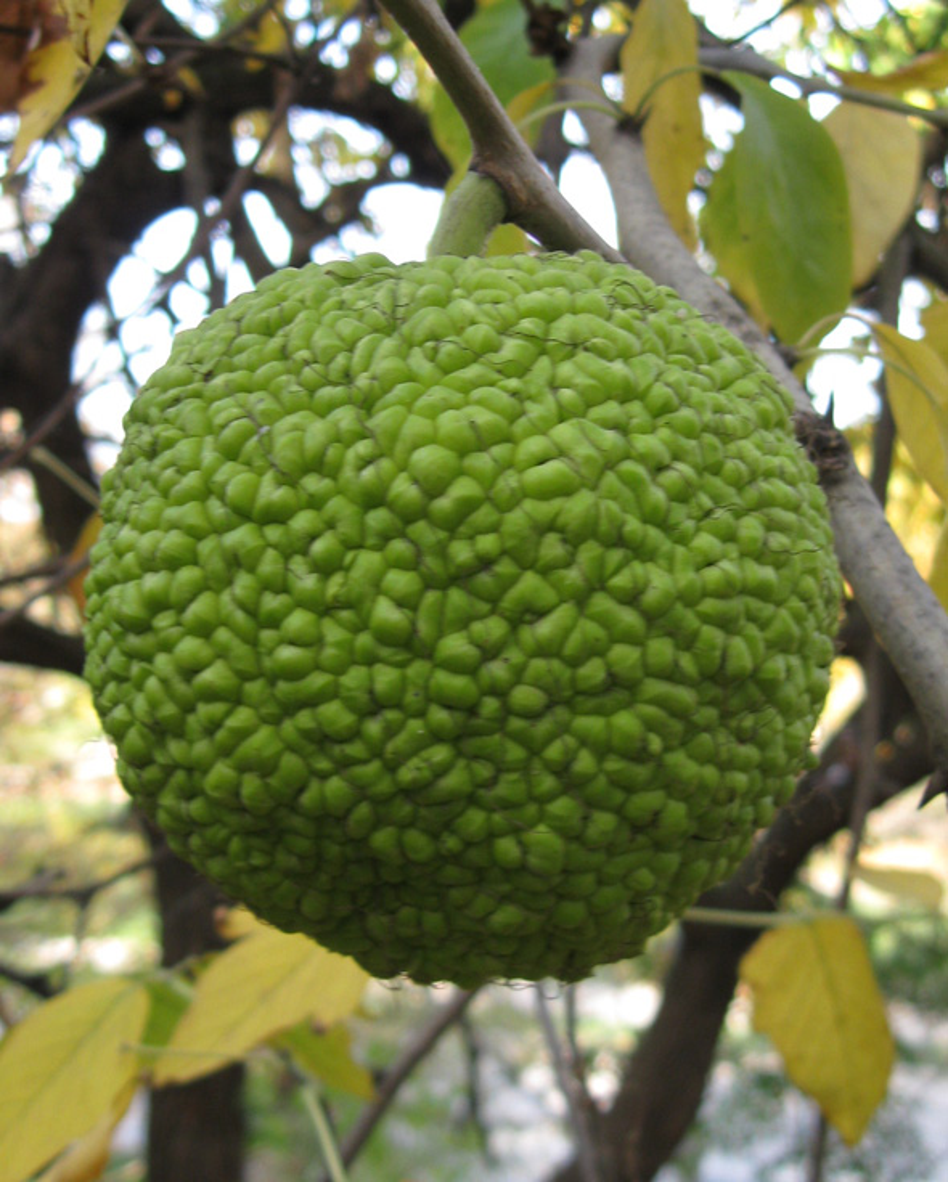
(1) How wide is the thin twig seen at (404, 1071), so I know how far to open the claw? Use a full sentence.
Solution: The width across the thin twig seen at (404, 1071) works out to 5 mm.
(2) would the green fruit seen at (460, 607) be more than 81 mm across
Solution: yes
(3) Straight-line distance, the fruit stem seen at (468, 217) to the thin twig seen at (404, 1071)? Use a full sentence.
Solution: A straight line from the fruit stem seen at (468, 217) to the thin twig seen at (404, 1071) would be 251 mm long.
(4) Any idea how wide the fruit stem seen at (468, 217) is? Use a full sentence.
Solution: The true width of the fruit stem seen at (468, 217) is 9 mm.
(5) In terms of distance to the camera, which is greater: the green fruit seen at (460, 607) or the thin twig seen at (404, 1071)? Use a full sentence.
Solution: Out of the green fruit seen at (460, 607) and the thin twig seen at (404, 1071), the one further from the camera is the thin twig.
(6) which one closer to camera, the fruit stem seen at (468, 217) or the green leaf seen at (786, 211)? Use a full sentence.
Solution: In the depth comparison of the fruit stem seen at (468, 217) and the green leaf seen at (786, 211), the closer one is the fruit stem.
